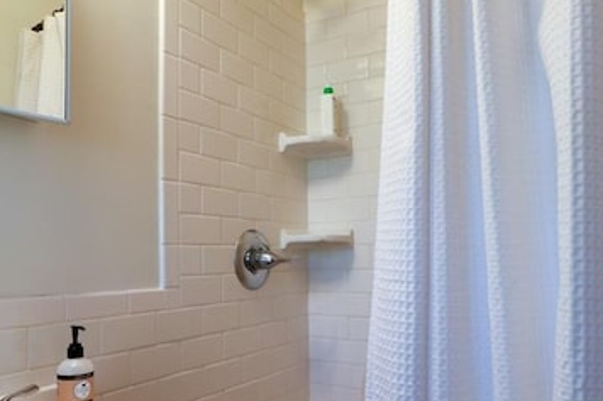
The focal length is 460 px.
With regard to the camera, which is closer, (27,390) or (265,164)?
(27,390)

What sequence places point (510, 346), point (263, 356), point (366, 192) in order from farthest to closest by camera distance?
1. point (366, 192)
2. point (263, 356)
3. point (510, 346)

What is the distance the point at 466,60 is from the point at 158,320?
880 mm

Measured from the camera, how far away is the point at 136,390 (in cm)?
103

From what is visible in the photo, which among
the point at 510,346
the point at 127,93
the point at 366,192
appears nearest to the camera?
the point at 510,346

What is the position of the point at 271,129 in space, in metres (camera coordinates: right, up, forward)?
(-0.11, 0.24, 1.64)

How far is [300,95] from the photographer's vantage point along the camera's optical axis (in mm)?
1842

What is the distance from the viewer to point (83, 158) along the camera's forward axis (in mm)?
1002

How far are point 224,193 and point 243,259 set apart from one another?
212 millimetres

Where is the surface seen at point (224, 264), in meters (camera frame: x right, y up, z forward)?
(-0.23, -0.19, 1.35)

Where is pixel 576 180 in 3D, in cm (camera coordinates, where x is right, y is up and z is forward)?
(37, 2, 64)

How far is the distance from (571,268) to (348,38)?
1.42 metres

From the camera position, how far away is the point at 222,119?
1407 millimetres

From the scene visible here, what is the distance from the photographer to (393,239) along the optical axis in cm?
77

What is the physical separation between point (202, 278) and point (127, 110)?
1.56 ft

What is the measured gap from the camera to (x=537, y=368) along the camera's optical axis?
73 cm

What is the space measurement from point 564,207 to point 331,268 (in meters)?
1.17

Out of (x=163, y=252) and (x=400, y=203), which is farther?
(x=163, y=252)

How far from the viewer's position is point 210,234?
4.29 feet

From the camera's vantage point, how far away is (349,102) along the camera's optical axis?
1.80m

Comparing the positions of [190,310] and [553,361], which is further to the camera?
[190,310]

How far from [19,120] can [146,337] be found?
545 mm

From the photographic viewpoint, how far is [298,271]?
67.8 inches
